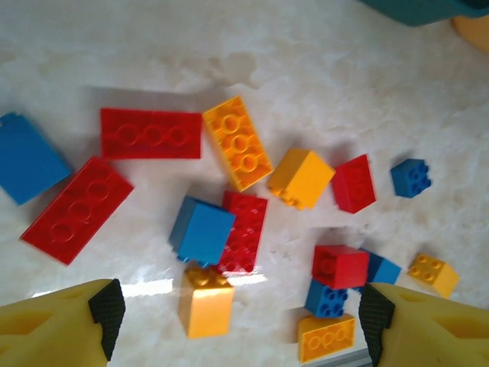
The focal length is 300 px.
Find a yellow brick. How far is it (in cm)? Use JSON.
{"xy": [205, 302], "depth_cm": 21.6}
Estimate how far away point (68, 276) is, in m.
0.206
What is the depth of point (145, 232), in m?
0.224
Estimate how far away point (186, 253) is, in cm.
20.6
